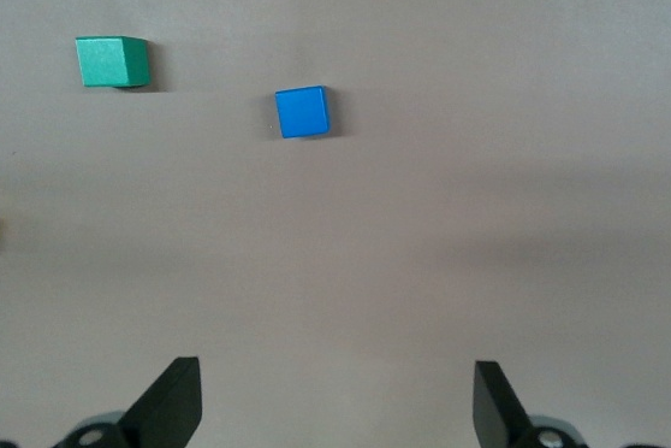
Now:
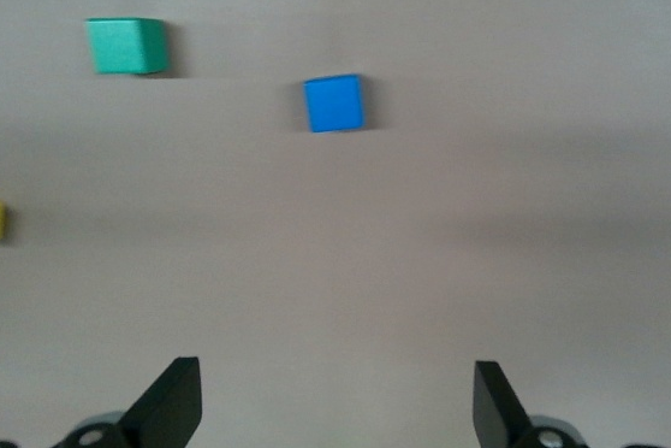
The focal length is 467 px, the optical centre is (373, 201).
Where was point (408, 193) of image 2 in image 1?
[374, 194]
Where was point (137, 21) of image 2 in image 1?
[122, 39]
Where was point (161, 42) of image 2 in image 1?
[144, 59]
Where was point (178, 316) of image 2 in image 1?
[158, 319]
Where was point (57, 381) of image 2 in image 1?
[36, 389]
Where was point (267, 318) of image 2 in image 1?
[244, 319]
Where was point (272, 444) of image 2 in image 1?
[250, 447]
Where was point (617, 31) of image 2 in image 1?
[554, 45]
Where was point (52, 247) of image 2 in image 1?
[36, 254]
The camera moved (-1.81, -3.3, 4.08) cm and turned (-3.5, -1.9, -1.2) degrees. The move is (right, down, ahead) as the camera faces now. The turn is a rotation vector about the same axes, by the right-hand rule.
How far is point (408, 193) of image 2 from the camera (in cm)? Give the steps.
Match in image 1: (374, 194)
Lens distortion: small
Without the rotation = (374, 194) rotated by (3.5, 1.9, 1.2) degrees = (390, 166)
Shift in y = 166 - 193 = -27 px
Pixels from centre = 166 - 201 = -35 px
Depth = (focal length * move down - pixels from centre * move ahead) / shift = (467 * (-3.3) - (-35) * 4.08) / (-27) = (-1541.1 - (-142.8)) / (-27) = -1398.3 / (-27) = 51.8 cm
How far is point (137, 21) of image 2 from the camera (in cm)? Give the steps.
Match in image 1: (122, 39)
Lens distortion: small
Without the rotation = (122, 39) rotated by (3.5, 1.9, 1.2) degrees = (140, 4)
Shift in y = 4 - 21 = -17 px
Pixels from centre = 4 - 201 = -197 px
Depth = (focal length * move down - pixels from centre * move ahead) / shift = (467 * (-3.3) - (-197) * 4.08) / (-17) = (-1541.1 - (-803.76)) / (-17) = -737.34 / (-17) = 43.4 cm
